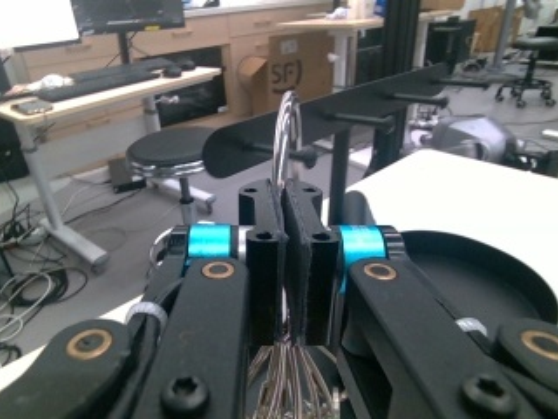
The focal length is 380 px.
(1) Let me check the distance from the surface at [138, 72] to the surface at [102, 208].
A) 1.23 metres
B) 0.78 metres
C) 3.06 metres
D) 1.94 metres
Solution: B
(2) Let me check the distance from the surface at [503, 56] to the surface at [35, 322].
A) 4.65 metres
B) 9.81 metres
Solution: A
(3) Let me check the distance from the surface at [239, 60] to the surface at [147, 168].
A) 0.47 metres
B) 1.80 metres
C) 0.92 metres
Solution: B
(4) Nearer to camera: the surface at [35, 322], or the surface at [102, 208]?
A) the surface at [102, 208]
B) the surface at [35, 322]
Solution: B
